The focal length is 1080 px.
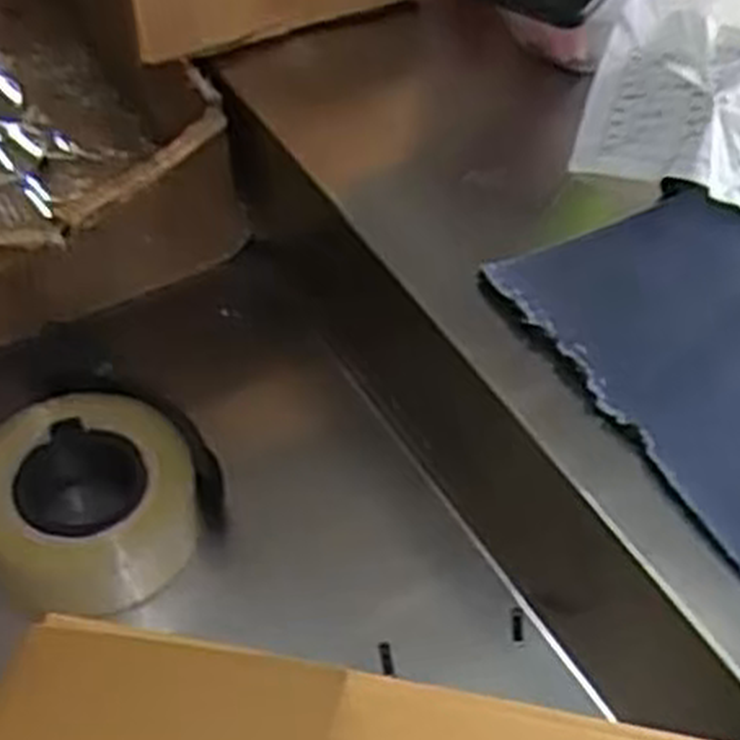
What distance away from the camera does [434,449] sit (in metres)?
0.69

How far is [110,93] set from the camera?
92.2 cm

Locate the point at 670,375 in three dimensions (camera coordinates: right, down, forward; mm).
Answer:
(156, 3, 548)

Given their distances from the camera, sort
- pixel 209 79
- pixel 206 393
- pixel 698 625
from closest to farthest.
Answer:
pixel 698 625 < pixel 209 79 < pixel 206 393

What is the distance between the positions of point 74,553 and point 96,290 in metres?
0.24

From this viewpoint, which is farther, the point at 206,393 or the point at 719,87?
the point at 206,393

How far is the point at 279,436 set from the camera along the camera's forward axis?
37.06 inches

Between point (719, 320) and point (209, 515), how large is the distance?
0.32 meters

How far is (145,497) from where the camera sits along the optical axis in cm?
63.0

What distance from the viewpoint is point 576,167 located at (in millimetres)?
672

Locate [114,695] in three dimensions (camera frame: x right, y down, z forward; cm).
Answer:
(-10.3, 13.2, 43.9)

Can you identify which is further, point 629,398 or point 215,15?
point 215,15

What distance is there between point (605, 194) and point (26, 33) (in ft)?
1.76

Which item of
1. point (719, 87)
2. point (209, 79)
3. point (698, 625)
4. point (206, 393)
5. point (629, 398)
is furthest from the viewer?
point (206, 393)

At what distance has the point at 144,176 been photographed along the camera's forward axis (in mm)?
671

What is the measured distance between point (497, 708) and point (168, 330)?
458 millimetres

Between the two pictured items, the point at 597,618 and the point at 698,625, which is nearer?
the point at 698,625

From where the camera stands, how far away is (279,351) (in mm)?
809

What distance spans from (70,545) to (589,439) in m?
0.29

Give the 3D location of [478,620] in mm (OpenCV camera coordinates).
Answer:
(65, 150, 634)

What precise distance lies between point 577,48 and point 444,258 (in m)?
0.17

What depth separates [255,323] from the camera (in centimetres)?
79.4

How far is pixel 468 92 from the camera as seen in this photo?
0.76m
